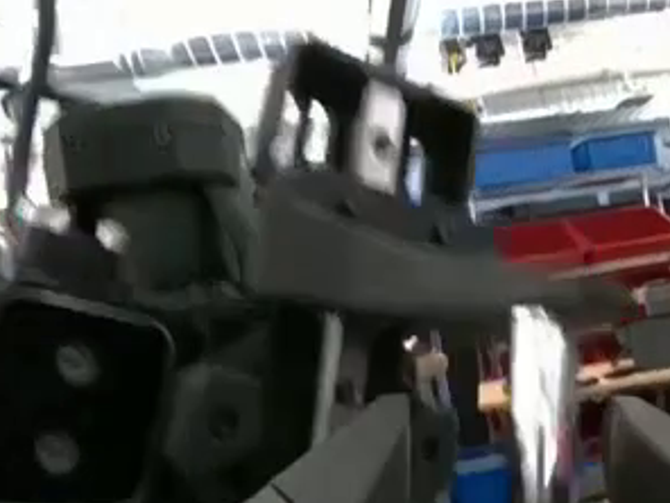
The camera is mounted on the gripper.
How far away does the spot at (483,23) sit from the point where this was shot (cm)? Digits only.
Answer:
465.0
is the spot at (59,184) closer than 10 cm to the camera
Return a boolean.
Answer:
False
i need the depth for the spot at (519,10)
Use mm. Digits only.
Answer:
4584
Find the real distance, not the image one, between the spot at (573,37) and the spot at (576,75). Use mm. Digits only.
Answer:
266
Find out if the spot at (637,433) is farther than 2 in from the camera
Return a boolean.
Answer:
True
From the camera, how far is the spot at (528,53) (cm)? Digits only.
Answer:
495.5
